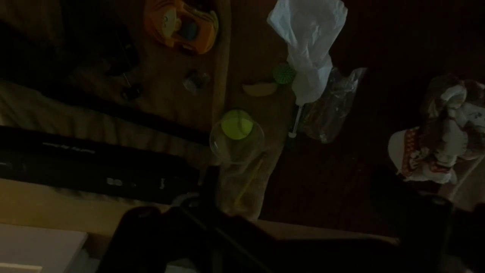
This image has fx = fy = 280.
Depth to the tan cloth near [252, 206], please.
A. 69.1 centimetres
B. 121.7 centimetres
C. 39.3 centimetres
A.

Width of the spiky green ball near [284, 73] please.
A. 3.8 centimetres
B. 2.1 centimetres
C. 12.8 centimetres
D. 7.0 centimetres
A.

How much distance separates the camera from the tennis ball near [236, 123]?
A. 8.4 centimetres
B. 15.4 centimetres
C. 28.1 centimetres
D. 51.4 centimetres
D.

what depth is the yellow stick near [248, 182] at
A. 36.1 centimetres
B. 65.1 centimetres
B.

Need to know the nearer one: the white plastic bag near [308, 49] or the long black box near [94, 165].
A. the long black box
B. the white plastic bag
B.

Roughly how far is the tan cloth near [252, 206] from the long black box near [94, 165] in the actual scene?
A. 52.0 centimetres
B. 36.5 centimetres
B.

